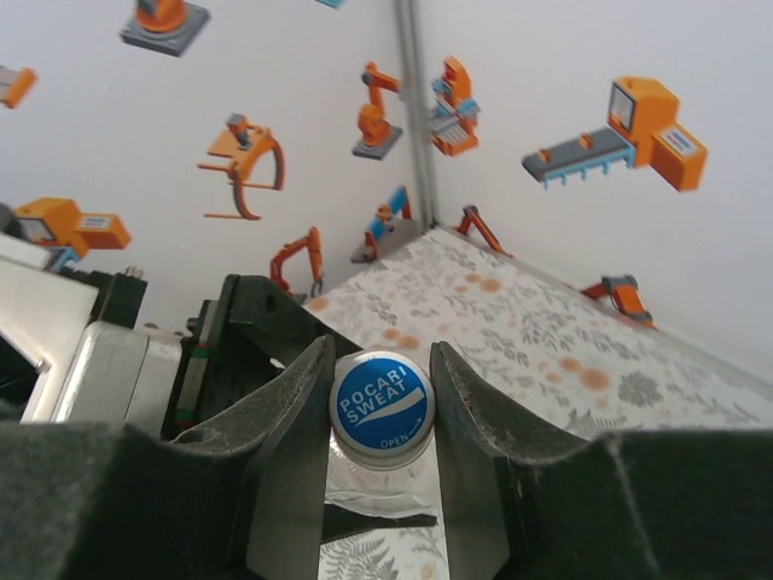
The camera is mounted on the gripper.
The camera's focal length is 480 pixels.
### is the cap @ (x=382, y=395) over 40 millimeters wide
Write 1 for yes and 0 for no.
0

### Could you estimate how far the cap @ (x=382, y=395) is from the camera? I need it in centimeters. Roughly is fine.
Around 12 centimeters.

